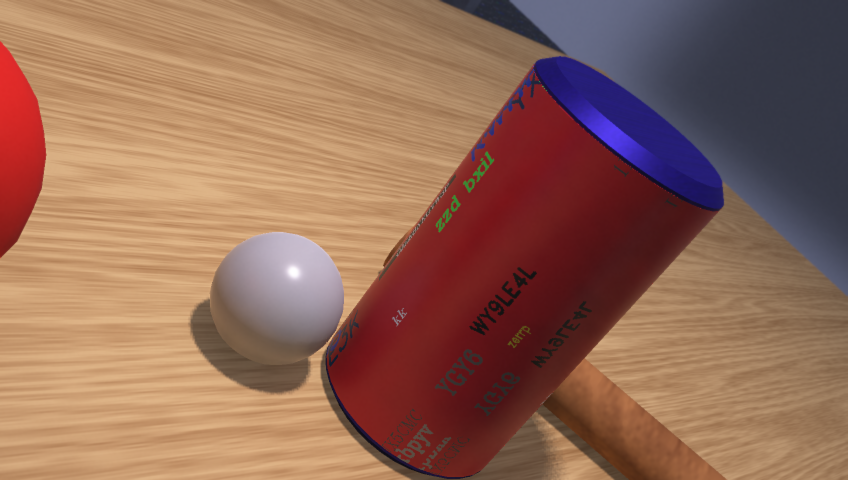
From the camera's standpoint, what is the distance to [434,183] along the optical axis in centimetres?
46.9

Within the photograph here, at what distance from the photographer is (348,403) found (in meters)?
0.270

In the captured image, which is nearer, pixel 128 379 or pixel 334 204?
pixel 128 379

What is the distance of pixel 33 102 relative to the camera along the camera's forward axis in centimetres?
19.9

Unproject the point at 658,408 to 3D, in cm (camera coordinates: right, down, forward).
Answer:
(10.9, 7.8, 41.4)

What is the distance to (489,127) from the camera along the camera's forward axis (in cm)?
25.4

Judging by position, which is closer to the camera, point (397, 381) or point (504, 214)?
point (504, 214)

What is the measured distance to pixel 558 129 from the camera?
0.228m

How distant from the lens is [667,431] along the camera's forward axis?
1.112 ft

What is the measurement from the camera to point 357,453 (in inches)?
10.47

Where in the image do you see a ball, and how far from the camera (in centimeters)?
(276, 298), 24.8 centimeters

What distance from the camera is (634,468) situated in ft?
1.095

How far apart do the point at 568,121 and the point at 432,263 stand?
5.7 cm

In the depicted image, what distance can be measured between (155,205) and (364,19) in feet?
1.193

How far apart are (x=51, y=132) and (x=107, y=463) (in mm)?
138

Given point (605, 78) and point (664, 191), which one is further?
point (605, 78)

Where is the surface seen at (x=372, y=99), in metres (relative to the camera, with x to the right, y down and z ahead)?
(-0.030, -0.081, 0.514)

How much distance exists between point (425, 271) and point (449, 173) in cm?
24.4
